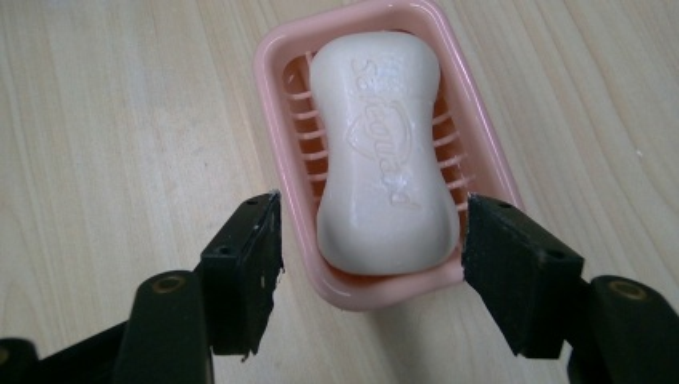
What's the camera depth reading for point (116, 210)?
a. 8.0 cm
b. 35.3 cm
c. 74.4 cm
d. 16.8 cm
d.
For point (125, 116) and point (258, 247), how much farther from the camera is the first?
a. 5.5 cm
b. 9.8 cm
b.
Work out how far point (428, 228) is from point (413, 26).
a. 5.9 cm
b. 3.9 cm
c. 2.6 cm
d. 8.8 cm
d.
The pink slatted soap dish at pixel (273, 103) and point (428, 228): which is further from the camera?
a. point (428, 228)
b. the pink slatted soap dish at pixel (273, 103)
b.
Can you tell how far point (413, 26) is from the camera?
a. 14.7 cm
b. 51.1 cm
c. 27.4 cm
a.
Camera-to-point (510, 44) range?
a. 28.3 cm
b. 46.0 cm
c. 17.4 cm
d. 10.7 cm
c.
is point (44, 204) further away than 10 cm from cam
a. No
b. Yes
b.
